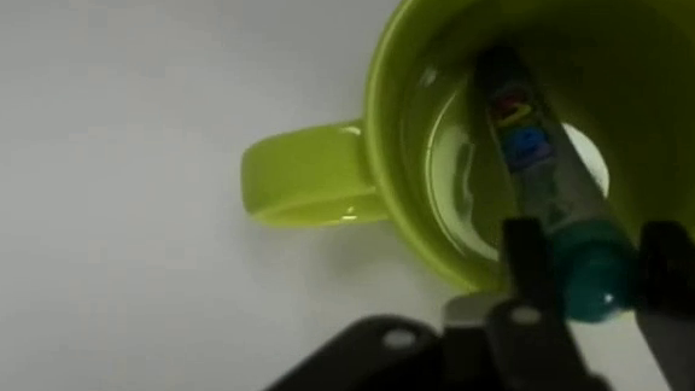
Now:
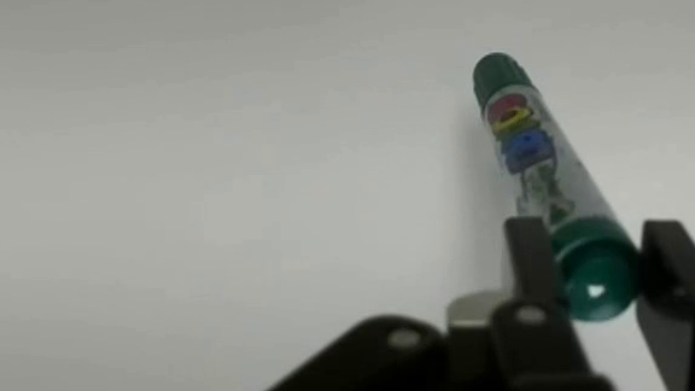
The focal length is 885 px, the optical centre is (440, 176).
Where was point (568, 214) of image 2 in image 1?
moved
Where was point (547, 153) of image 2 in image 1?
moved
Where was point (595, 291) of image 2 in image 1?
moved
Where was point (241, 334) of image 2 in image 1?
out of view
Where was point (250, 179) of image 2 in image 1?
out of view
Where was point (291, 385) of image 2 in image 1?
on the gripper
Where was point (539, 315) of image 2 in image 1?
on the gripper
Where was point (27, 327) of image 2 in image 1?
out of view
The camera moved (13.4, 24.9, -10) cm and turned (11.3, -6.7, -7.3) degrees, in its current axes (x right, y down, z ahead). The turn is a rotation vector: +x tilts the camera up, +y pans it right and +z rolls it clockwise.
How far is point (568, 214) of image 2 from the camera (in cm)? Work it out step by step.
Match in image 1: it moved, so can't triangulate
Depth ~ 16.9 cm
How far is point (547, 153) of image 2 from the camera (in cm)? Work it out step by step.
Match in image 1: it moved, so can't triangulate
Depth ~ 19.6 cm
